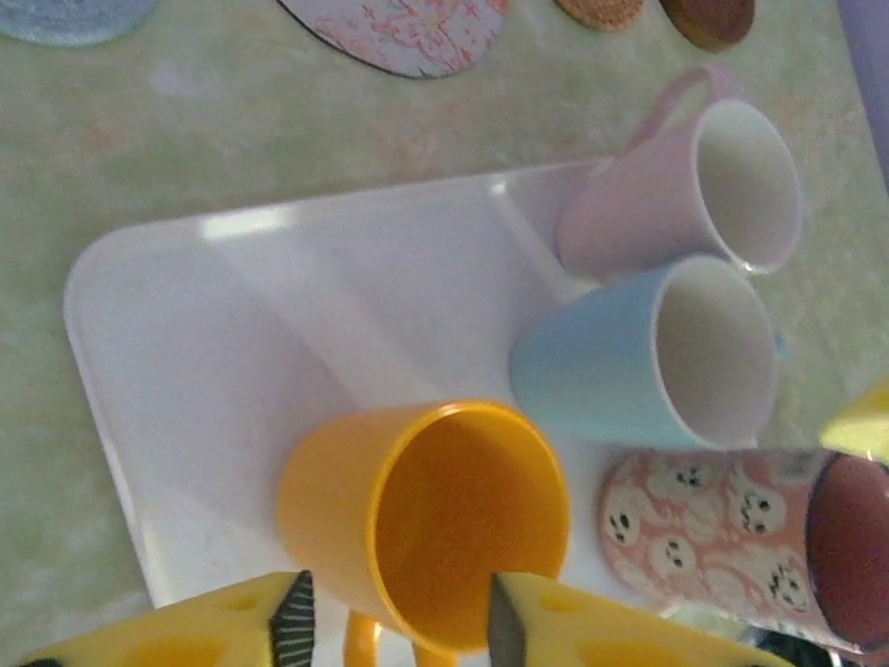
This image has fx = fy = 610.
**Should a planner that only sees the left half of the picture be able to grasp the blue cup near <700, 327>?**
no

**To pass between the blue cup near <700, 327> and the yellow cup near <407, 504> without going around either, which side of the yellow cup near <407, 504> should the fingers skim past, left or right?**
right

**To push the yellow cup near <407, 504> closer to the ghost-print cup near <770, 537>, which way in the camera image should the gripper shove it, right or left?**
right

